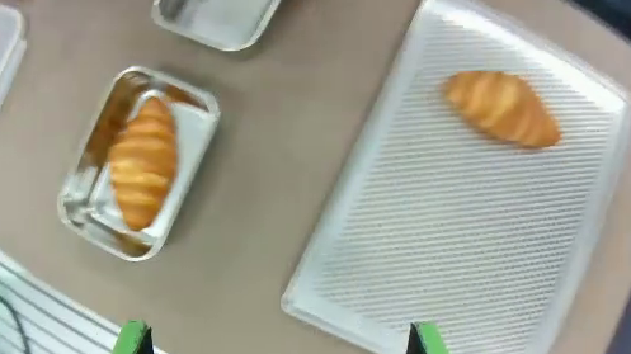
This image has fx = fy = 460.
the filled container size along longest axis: 19 cm
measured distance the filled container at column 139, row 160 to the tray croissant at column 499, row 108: 38 cm
